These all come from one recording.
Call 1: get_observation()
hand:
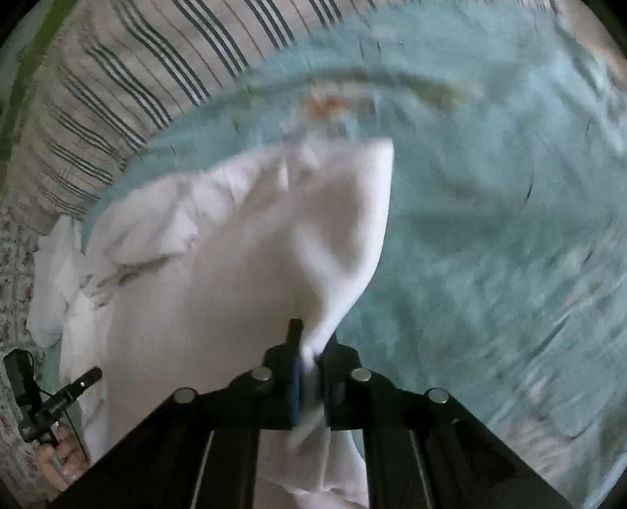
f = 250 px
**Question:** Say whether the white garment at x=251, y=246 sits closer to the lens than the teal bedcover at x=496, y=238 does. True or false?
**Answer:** False

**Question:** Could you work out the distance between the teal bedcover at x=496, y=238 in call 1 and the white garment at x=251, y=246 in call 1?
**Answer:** Roughly 0.164 m.

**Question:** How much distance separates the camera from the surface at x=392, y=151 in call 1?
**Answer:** It's roughly 0.161 m from the lens.

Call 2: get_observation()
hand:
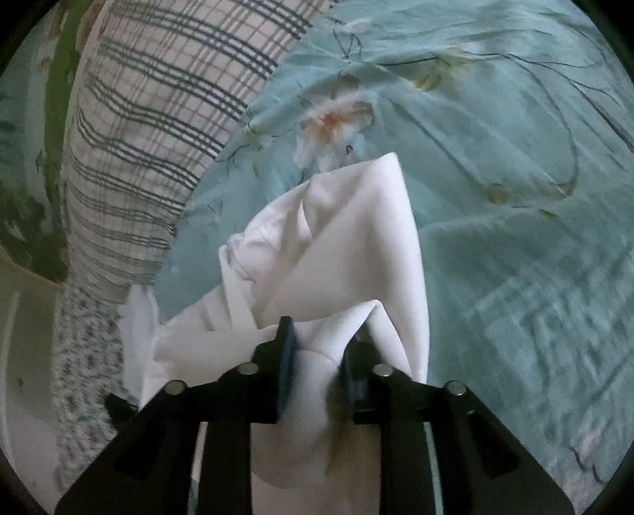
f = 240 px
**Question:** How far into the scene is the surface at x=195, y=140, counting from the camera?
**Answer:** Looks like 0.330 m.

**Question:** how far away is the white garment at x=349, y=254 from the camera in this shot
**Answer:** Looks like 0.127 m.

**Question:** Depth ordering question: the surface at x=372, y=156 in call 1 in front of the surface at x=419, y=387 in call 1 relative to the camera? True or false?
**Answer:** False

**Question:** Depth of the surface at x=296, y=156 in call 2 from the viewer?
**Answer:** It's roughly 0.226 m from the lens.

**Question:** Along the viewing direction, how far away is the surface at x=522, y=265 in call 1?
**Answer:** I'd say 0.095 m.

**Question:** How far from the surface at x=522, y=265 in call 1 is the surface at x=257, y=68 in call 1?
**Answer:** It's about 0.379 m.

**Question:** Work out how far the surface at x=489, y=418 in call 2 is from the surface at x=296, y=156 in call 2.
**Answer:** Roughly 0.244 m.

